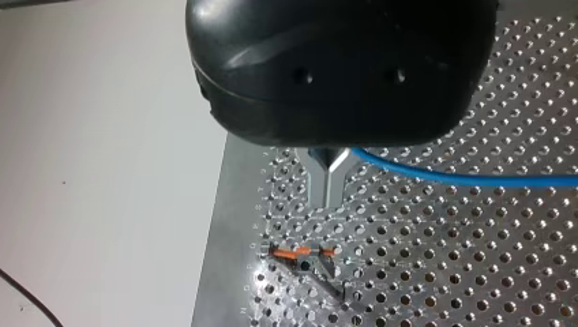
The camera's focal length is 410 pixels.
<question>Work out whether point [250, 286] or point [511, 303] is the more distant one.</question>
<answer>point [250, 286]</answer>
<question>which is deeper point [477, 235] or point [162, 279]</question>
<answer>point [162, 279]</answer>
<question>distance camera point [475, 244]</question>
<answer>35.4 centimetres</answer>
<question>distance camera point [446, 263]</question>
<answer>35.3 centimetres</answer>
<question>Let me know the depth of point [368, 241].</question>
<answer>38.2 centimetres</answer>
